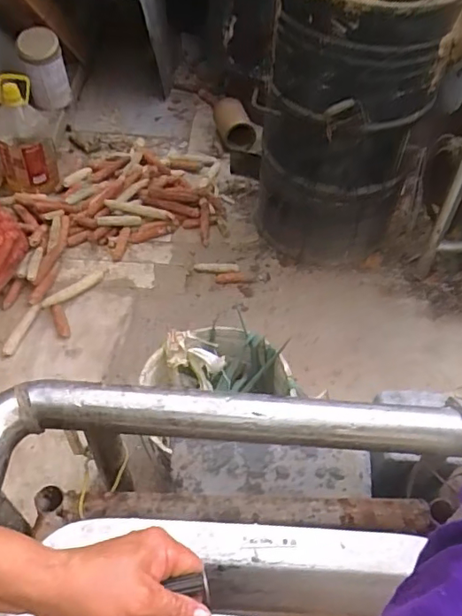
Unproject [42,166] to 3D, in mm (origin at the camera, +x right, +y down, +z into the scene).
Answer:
(-599, -442, 1808)

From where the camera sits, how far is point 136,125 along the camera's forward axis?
2.135 metres

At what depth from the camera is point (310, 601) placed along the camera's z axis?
1.704ft

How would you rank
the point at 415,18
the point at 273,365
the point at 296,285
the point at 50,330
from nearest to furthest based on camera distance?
1. the point at 273,365
2. the point at 415,18
3. the point at 50,330
4. the point at 296,285

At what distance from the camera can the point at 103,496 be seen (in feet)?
1.901

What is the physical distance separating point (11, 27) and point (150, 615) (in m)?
2.060

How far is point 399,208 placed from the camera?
5.789ft

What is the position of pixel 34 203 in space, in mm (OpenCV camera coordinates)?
(-603, -314, 1734)

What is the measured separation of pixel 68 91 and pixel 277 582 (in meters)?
2.004

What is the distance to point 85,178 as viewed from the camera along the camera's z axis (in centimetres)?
192.3

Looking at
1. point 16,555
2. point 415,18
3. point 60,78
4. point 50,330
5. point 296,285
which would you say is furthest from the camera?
point 60,78

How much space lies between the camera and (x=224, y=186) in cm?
194.8

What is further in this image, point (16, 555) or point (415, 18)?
point (415, 18)

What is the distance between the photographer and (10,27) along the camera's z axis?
6.297 ft

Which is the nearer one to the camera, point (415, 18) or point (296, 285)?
point (415, 18)

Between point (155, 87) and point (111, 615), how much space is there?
2.436 meters

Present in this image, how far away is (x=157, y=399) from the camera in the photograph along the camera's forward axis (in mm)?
537

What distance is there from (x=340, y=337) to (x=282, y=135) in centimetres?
56.3

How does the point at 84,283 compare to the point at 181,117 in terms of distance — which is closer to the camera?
the point at 84,283

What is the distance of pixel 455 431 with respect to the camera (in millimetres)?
535

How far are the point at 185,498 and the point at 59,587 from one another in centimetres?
27.4

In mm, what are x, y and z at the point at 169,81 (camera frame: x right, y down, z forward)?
(-258, -940, 2422)

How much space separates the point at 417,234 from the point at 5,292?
1.288 metres
